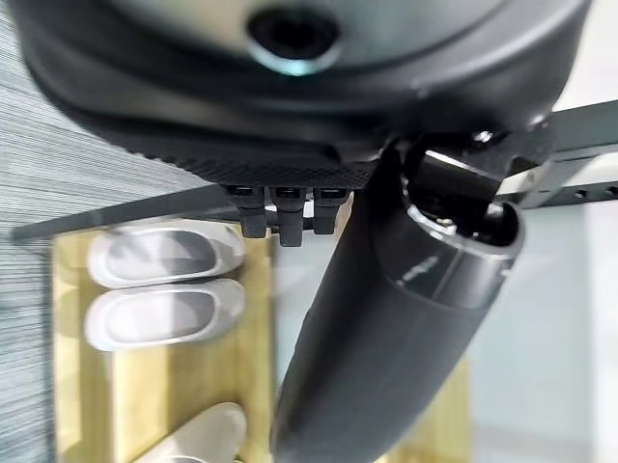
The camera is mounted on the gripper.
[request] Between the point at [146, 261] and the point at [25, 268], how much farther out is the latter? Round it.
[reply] 9 cm
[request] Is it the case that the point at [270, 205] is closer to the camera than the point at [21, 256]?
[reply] Yes
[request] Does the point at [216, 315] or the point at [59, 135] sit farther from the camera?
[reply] The point at [59, 135]
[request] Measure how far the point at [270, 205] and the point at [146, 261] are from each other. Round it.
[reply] 35 cm
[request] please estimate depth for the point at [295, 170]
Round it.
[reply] 7 cm
